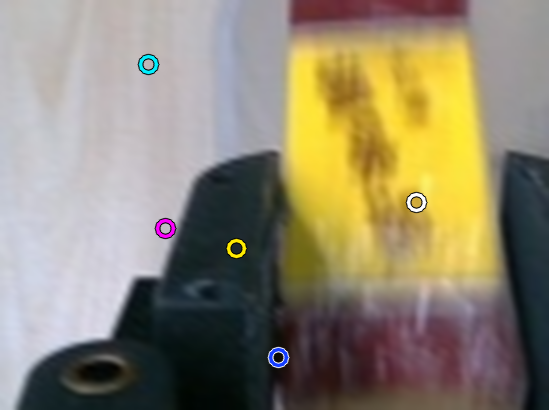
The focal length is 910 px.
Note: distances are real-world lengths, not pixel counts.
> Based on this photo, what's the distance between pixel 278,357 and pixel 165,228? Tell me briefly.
Straight line: 6.7 inches.
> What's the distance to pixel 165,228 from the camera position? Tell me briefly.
Roughly 10.0 inches from the viewpoint.
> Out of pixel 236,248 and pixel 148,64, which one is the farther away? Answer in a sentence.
My answer is pixel 148,64.
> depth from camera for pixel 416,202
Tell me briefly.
3.6 inches, roughly.
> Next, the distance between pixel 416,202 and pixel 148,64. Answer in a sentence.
The distance is about 7.8 inches.
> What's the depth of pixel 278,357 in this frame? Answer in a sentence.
I'd estimate 3.4 inches.
